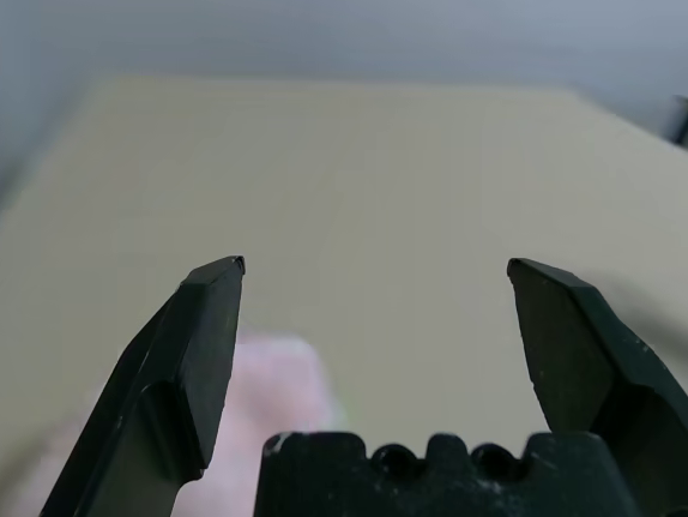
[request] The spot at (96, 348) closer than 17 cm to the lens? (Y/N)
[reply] N.
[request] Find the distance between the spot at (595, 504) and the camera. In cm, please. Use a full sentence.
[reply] The image puts the spot at (595, 504) at a depth of 5.5 cm.
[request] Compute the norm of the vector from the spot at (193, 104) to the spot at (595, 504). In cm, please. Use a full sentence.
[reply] A string stretched from the spot at (193, 104) to the spot at (595, 504) would measure 97.4 cm.
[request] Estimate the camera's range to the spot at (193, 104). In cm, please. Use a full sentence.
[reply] From the lens, the spot at (193, 104) is about 91.4 cm away.
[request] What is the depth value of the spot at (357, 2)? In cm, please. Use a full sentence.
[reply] The distance between the lens and the spot at (357, 2) is 111.6 cm.
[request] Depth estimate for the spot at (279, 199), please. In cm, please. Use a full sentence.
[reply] The distance from the camera to the spot at (279, 199) comes out to 63.3 cm.
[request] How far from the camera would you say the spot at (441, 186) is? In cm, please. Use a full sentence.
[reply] From where the picture was taken, the spot at (441, 186) is about 70.0 cm away.
